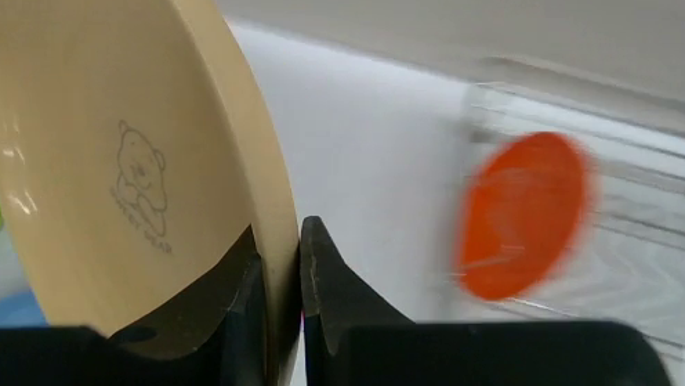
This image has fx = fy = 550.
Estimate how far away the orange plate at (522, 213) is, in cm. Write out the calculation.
Physical size ~ 14.3 cm
Opposite edges: (473, 295), (567, 138)
Apparent size = sqrt((567 - 473)**2 + (295 - 138)**2) = 183 px
Depth = focal length * physical size / apparent size = 550 * 14.3 / 183 = 43.0 cm
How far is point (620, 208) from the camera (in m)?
0.55
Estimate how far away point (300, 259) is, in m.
0.11
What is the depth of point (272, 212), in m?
0.11
